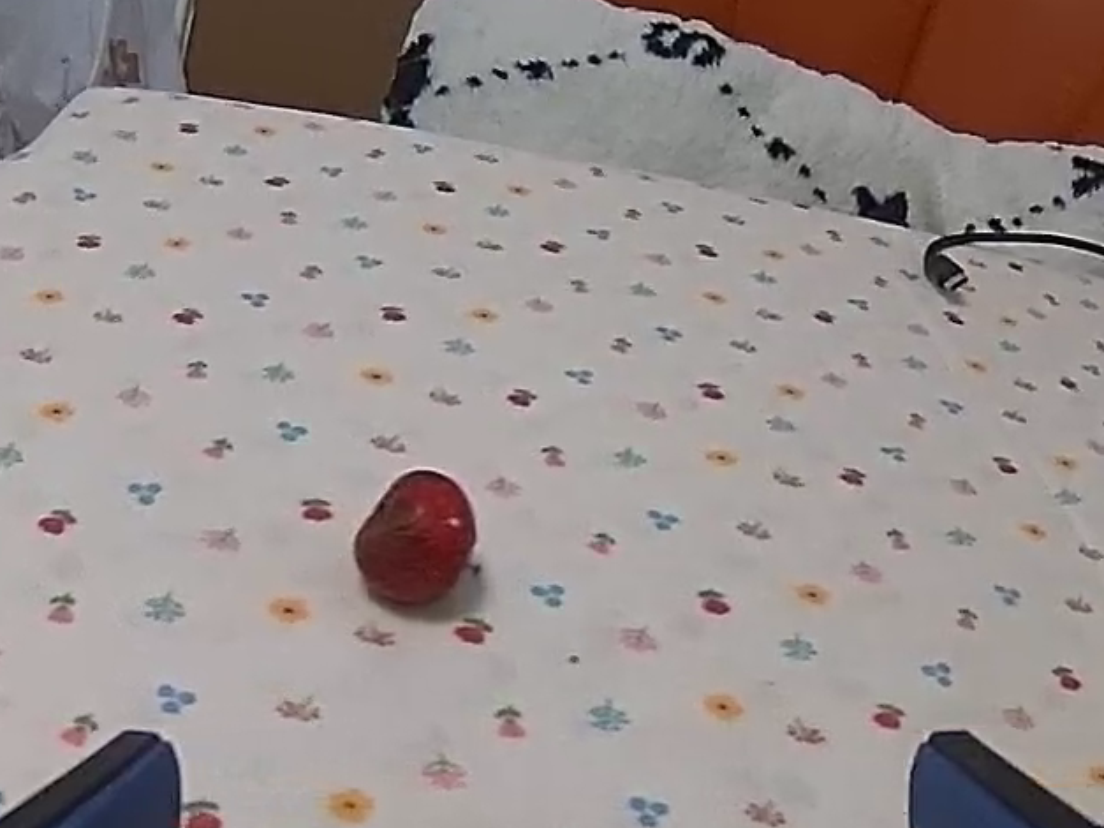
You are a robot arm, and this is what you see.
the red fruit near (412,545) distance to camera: 250mm
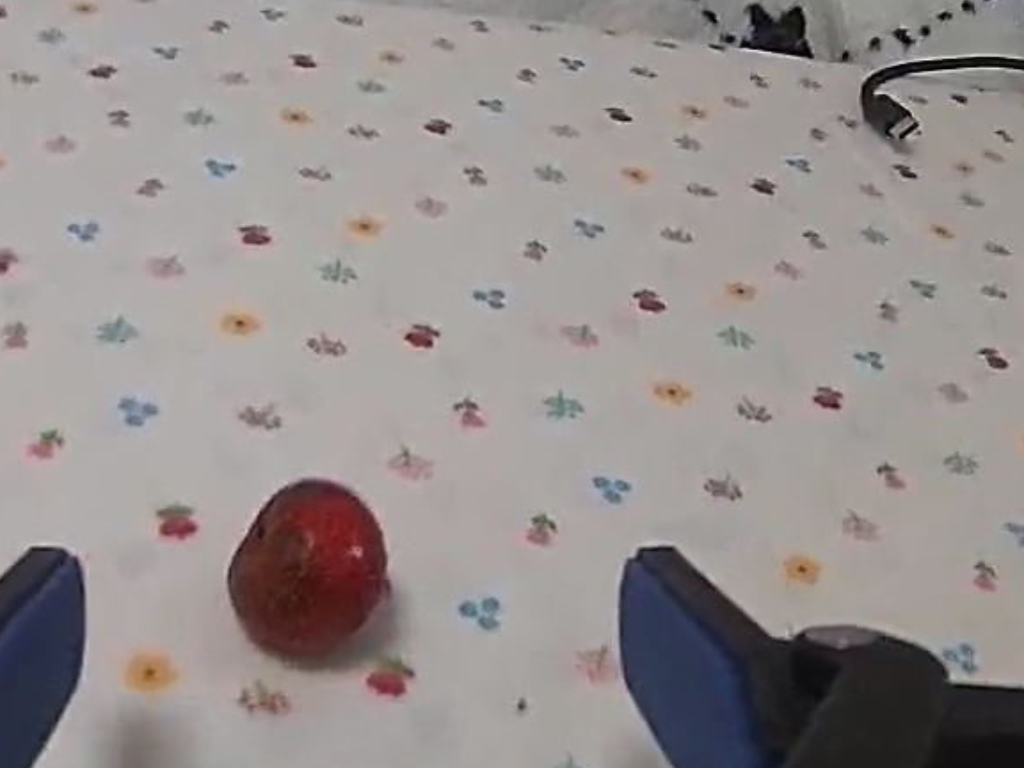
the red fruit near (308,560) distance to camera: 189mm
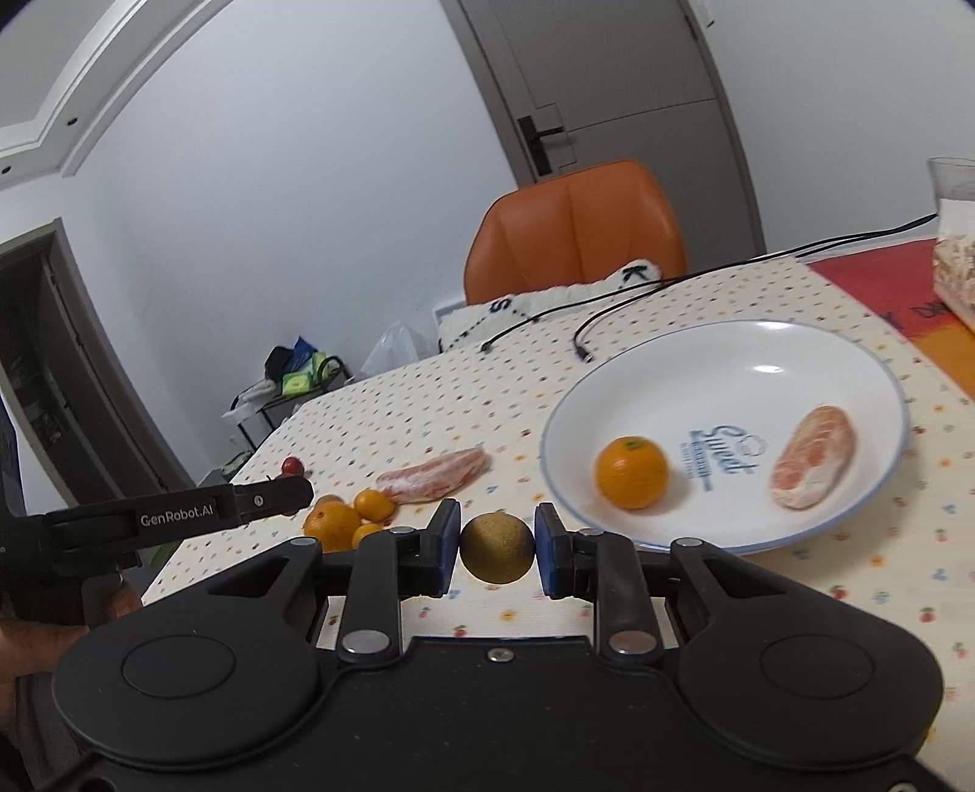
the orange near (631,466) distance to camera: 213mm
